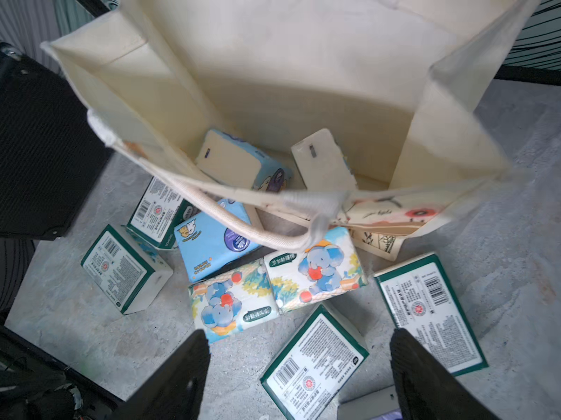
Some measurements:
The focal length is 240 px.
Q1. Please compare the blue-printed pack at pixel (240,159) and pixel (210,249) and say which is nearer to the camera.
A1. the blue-printed pack at pixel (240,159)

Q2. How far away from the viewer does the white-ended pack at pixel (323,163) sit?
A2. 26.8 cm

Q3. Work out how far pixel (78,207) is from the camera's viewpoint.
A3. 55.7 cm

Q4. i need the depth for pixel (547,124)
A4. 35.7 cm

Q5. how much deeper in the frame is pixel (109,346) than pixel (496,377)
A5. 16.2 cm

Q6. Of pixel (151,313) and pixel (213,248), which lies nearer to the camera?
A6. pixel (213,248)

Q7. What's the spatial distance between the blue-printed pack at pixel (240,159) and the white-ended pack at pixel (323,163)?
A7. 12.1 cm

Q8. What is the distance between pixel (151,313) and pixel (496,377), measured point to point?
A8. 57.9 cm

